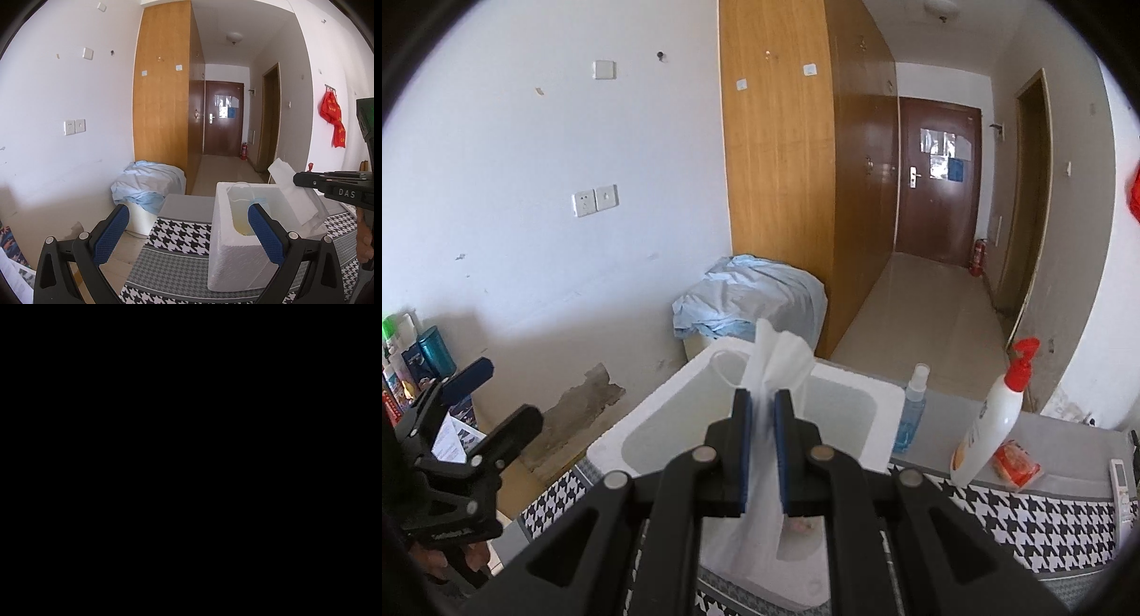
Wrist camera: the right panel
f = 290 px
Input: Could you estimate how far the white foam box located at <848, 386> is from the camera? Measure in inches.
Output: around 8.5 inches
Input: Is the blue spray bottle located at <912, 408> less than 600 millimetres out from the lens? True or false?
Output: true
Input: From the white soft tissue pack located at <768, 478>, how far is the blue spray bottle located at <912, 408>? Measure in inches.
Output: around 9.7 inches
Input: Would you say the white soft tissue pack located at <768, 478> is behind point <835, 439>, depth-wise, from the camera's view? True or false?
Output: false
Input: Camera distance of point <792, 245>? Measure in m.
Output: around 1.398 metres
